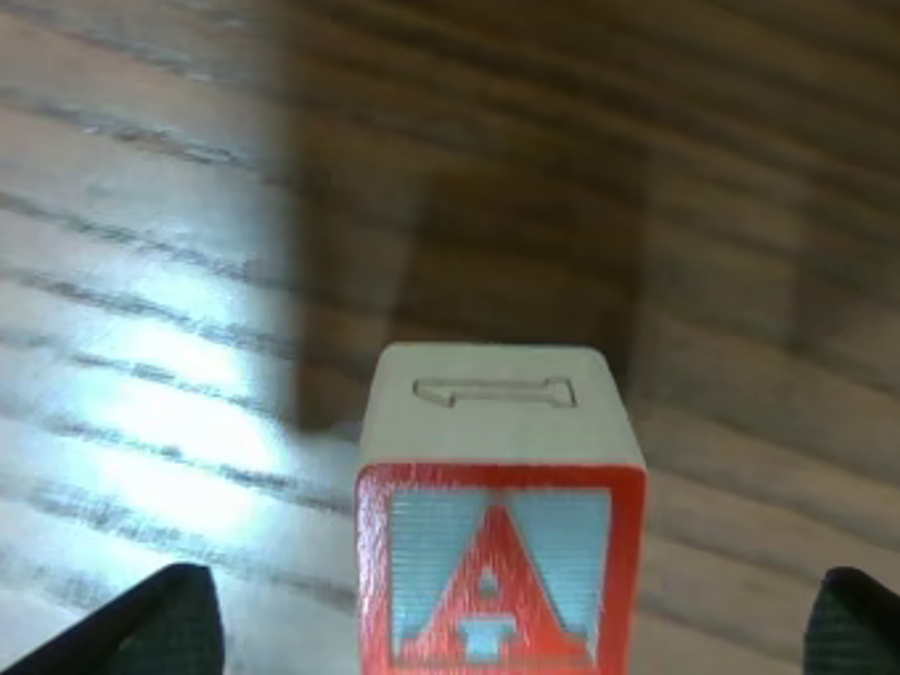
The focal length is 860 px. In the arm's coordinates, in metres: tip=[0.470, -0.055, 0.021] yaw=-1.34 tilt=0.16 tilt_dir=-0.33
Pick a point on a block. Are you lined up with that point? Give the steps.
Block: at (504, 472)
Going straight down, the gripper lands at: (498, 608)
Offset right in the picture ≈ 0.000 m
Offset up in the picture ≈ 0.018 m
Picture right, in the arm's axes = (cos(yaw), sin(yaw)) = (cos(-1.34), sin(-1.34)) = (0.229, -0.973)
Picture up, in the arm's axes = (-sin(yaw), cos(yaw)) = (0.973, 0.229)
Move = offset right × picture right + offset up × picture up = 0.000 × (0.229, -0.973) + 0.018 × (0.973, 0.229) = (0.018, 0.004) m
New position = tip + move = (0.470, -0.055) + (0.018, 0.004) = (0.488, -0.051) m
Distance to move = √(0.018² + 0.004²) = 0.018 m
Lined up (within 0.02 m)? 0.018 < 0.02, so yes
